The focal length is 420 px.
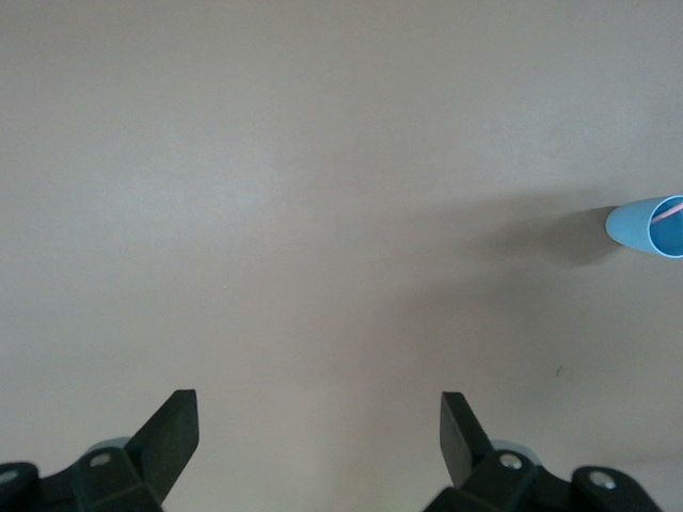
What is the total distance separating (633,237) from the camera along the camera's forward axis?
54.3 cm

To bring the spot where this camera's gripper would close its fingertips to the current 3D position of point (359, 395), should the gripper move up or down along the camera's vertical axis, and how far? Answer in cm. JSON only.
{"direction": "down", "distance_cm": 14.8}

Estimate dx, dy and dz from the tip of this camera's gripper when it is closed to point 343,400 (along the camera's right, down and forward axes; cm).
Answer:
(0.8, 15.6, 48.1)

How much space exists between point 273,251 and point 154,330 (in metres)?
0.223

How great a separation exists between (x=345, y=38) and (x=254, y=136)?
0.611 feet

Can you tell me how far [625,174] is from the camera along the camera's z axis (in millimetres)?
601

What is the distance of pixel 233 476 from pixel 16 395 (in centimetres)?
36.2

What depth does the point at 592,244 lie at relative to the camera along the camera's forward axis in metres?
0.614

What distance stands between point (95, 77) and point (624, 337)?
87.5cm

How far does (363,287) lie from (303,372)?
16.3 centimetres

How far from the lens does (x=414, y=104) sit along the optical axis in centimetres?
58.8

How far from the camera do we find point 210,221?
0.609m

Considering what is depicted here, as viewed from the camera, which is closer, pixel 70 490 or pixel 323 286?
pixel 70 490

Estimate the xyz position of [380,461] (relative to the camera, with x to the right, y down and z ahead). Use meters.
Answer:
(0.057, 0.321, 0.658)

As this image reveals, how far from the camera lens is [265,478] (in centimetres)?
66.2

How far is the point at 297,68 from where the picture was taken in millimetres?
582

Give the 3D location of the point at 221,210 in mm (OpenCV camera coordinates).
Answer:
(-181, -73, 607)

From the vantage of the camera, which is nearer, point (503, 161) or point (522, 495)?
point (522, 495)

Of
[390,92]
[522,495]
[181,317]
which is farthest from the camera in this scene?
[181,317]

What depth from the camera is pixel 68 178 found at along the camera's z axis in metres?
0.601

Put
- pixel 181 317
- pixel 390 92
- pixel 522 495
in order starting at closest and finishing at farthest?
pixel 522 495 < pixel 390 92 < pixel 181 317

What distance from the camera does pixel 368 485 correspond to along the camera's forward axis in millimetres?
664

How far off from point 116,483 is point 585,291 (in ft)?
2.209

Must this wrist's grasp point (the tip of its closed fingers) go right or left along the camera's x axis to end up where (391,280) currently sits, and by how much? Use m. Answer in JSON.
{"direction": "right", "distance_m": 0.080}

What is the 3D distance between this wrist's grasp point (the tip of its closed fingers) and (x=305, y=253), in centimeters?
46.0

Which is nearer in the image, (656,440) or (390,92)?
(390,92)

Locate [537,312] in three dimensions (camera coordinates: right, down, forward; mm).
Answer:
(293, 78, 627)
